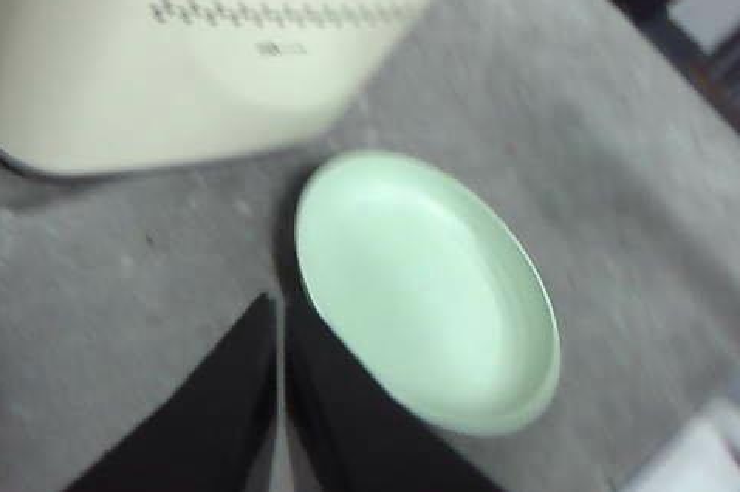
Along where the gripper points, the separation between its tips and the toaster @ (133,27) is 20.5cm.
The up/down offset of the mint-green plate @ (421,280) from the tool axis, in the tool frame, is 19.1cm down.
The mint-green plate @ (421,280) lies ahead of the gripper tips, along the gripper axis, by 32.2cm.
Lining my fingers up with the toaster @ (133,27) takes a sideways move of 6.6cm left.
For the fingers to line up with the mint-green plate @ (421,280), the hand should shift 9.7cm right.
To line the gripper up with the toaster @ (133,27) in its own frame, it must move 1.0cm up.
